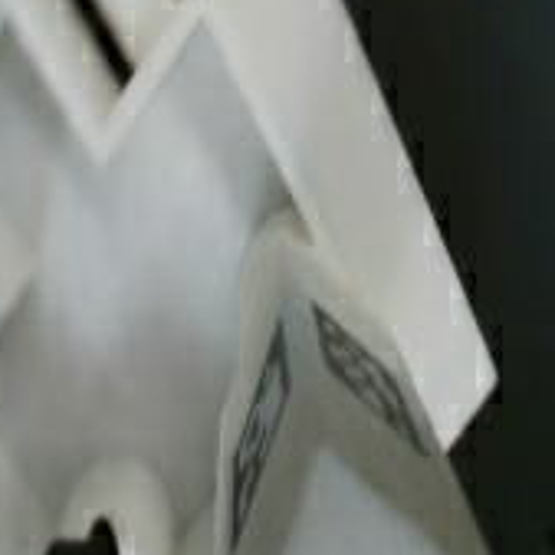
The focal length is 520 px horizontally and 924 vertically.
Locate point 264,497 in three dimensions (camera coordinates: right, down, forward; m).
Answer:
(-0.002, 0.019, 0.078)

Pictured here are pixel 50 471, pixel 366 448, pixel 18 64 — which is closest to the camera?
pixel 366 448

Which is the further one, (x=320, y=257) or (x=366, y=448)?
(x=320, y=257)

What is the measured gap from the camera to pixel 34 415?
15.5 centimetres

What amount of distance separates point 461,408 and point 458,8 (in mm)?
63

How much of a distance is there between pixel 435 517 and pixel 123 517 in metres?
0.100

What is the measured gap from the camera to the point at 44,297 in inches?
5.88

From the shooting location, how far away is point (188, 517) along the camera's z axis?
165 millimetres

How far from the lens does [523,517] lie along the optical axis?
0.178m

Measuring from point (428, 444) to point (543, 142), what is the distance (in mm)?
93

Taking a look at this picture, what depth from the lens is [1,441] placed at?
0.156m

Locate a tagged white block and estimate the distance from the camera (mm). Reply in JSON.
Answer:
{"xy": [336, 425], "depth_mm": 69}

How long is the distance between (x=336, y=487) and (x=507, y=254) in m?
0.118

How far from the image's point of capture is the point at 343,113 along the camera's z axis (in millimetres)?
120

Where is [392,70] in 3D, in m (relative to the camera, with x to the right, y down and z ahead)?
(0.033, -0.033, 0.148)

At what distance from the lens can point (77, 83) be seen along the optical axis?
0.389 feet

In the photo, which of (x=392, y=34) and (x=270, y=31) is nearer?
(x=270, y=31)

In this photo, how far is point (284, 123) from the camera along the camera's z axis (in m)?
0.120
